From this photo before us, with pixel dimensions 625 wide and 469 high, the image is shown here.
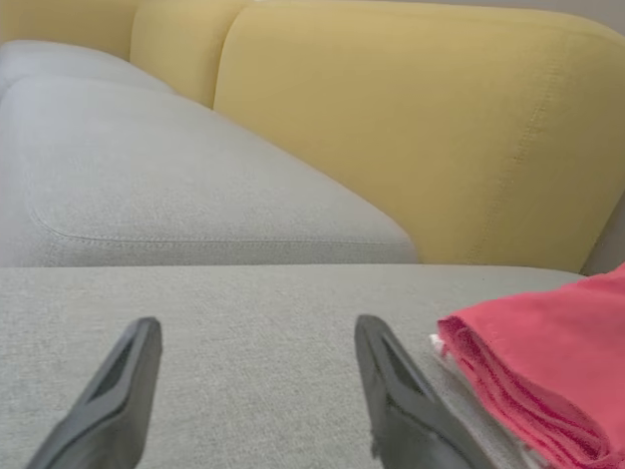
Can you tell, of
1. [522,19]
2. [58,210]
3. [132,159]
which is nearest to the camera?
[58,210]

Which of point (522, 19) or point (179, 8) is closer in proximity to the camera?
point (522, 19)

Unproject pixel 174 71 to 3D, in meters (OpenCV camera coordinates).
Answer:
(-0.512, -0.599, 1.831)

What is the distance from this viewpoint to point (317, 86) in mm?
1083

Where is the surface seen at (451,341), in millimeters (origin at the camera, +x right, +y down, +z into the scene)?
(77, 60, 276)

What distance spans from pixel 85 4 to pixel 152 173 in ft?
7.138

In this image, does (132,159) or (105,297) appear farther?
(132,159)

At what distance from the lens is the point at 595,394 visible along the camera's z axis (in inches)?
9.83

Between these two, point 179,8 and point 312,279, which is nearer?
point 312,279

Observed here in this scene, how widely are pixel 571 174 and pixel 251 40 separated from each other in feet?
3.071

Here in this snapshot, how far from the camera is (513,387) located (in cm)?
25.4

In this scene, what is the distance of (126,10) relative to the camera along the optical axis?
7.922 feet

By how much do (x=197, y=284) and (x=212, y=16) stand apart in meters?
1.466

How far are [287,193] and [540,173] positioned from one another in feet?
1.143

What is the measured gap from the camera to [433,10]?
2.957 ft

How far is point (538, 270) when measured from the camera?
640mm

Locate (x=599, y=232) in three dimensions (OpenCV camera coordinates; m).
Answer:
(0.471, -0.001, 0.857)

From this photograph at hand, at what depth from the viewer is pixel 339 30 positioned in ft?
3.442

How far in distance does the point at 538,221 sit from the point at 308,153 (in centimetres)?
50.6

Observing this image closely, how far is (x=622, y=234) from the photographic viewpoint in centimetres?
86.8

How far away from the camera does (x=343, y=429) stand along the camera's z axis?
22.6cm

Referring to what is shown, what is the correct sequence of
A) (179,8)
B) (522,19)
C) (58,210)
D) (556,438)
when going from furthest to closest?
(179,8), (522,19), (58,210), (556,438)

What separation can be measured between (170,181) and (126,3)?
7.219 feet
